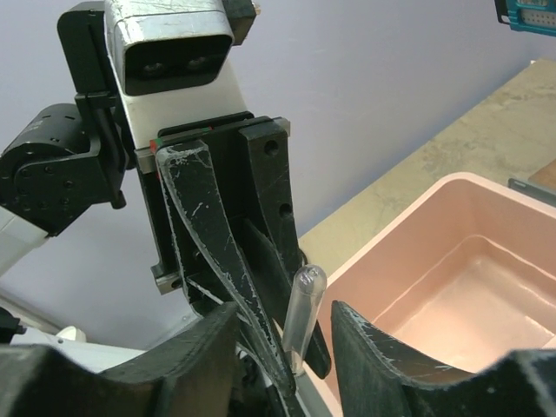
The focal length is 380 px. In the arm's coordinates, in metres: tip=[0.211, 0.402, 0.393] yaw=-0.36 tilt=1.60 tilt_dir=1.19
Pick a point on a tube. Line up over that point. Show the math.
Tube: at (310, 278)
Where the gripper would land: (295, 320)
Gap right in the image ~ 0.018 m
Gap up in the image ~ -0.002 m
Image right, in the arm's axes = (cos(yaw), sin(yaw)) = (cos(-0.36), sin(-0.36)) = (0.936, -0.352)
Image up, in the arm's axes = (-sin(yaw), cos(yaw)) = (0.352, 0.936)
Move = gap right * image right + gap up * image up = 0.018 * (0.936, -0.352) + (-0.002) * (0.352, 0.936) = (0.016, -0.008) m
New position = tip + move = (0.211, 0.402) + (0.016, -0.008) = (0.227, 0.394) m
Distance to move = sqrt(0.016**2 + (-0.008)**2) = 0.018 m
Already lined up (within 0.02 m)? 0.018 < 0.02, so yes
